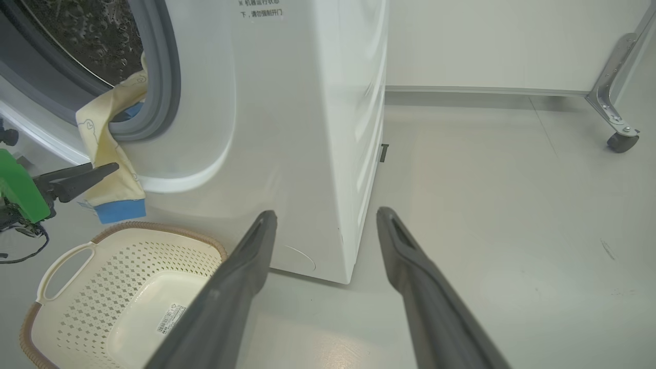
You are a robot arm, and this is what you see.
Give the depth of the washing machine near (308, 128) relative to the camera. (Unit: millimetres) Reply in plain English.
210 mm, roughly.
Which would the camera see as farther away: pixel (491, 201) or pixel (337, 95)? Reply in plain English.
pixel (491, 201)
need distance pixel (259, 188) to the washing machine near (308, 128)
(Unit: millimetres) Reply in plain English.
It's about 111 mm.
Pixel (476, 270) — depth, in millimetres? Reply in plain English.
It's about 458 mm away.
